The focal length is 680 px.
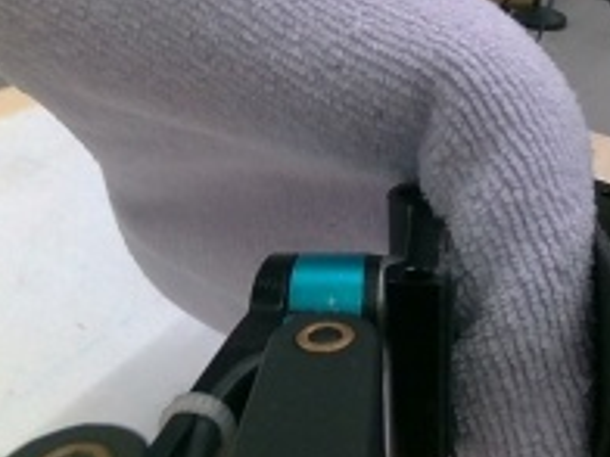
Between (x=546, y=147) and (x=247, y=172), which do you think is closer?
(x=546, y=147)

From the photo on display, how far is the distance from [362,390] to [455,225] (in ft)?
0.098

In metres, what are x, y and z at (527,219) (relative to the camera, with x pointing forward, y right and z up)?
(0.081, 0.028, 0.001)

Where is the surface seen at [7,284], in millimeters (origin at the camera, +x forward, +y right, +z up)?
(333, -129, -24)

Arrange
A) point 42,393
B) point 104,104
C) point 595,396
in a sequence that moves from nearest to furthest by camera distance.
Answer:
point 595,396 → point 104,104 → point 42,393

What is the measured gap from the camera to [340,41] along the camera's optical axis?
0.086 metres

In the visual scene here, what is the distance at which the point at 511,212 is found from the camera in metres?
0.082

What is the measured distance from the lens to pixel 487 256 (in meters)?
0.082

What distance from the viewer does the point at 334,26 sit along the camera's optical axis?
8.6 centimetres

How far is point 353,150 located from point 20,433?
21.9 cm

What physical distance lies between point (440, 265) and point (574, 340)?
0.065ft

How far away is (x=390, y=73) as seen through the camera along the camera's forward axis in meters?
0.085

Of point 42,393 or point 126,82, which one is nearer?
point 126,82

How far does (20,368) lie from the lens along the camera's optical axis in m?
0.291

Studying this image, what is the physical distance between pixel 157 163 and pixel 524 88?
0.210 feet

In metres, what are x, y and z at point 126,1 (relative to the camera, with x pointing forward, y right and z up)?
(0.092, -0.023, 0.030)

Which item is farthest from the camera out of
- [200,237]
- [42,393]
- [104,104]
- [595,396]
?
[42,393]

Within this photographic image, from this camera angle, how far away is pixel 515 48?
0.084 meters

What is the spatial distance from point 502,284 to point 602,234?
0.051ft

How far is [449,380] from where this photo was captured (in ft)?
0.268

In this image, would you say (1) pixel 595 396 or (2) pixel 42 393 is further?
(2) pixel 42 393

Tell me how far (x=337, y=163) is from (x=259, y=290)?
0.022 meters

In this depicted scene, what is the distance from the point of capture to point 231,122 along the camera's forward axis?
97mm
